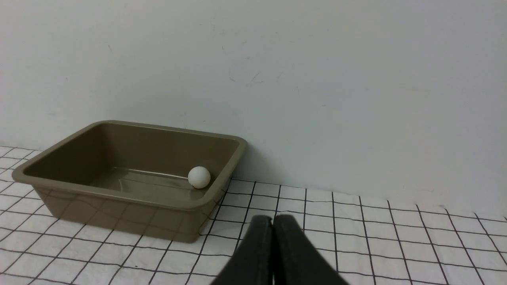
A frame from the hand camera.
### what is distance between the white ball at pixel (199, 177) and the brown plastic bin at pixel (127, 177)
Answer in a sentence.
The white ball at pixel (199, 177) and the brown plastic bin at pixel (127, 177) are 159mm apart.

